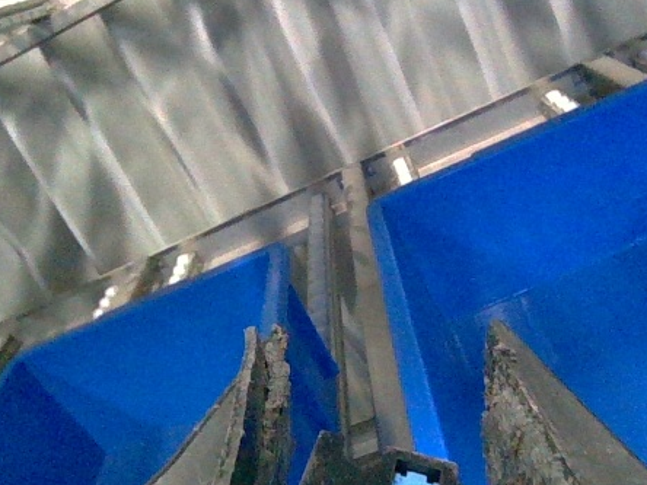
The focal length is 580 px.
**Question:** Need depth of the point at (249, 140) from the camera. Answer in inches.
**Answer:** 50.9 in

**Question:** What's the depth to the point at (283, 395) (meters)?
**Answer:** 0.088 m

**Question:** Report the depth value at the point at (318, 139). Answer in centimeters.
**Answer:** 128.6 cm

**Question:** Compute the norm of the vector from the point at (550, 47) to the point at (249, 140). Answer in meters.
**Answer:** 0.671 m

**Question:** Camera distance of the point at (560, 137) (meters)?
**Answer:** 0.567 m

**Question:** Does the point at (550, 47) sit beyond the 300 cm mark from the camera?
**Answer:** No

